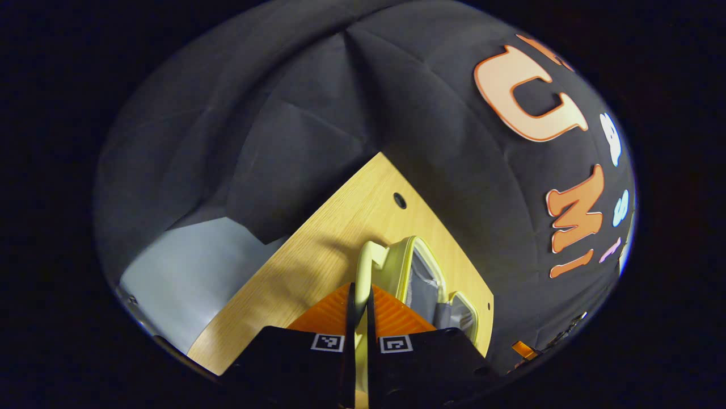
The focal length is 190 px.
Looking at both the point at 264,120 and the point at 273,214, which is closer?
the point at 264,120

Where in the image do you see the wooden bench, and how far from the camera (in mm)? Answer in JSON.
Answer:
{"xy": [318, 250], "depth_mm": 269}

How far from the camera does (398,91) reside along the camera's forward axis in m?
0.39

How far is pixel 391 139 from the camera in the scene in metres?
0.52

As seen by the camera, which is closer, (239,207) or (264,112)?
(264,112)

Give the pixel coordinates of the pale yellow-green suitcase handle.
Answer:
(367,263)

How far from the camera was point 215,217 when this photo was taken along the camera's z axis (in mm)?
785

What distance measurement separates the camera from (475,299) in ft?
1.99

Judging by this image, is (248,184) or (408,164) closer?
(408,164)

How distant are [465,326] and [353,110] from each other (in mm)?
820

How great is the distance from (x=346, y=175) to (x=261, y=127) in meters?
0.38

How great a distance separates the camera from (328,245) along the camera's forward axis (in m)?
0.29

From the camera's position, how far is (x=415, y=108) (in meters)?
0.41

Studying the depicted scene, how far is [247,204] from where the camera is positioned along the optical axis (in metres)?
0.78

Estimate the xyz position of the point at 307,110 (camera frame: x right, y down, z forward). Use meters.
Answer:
(-0.177, -0.352, 0.483)

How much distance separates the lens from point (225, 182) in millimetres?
641

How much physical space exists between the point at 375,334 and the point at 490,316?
3.854 ft

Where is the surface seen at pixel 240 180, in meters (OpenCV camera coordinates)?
(-0.550, -0.132, 0.669)

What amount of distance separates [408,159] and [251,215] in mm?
834
